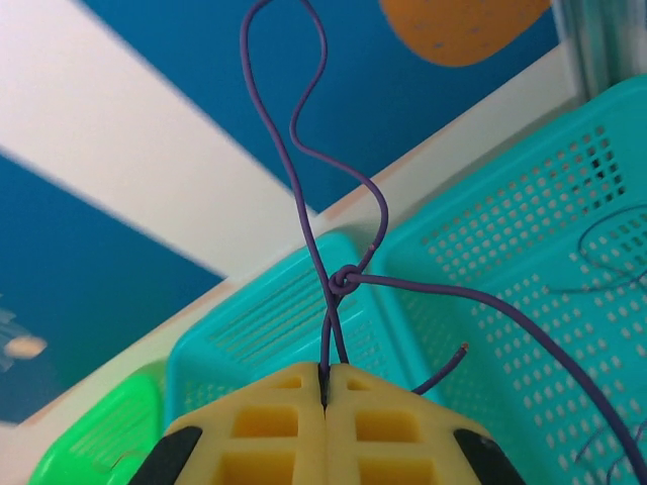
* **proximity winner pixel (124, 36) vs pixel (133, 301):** Pixel (124, 36)
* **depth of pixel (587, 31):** 29.8 cm
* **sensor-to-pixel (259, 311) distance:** 44.0 cm
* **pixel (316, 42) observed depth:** 27.7 cm
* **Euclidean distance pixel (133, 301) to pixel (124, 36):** 27.2 cm
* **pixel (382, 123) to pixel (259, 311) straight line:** 23.9 cm
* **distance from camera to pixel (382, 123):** 33.4 cm
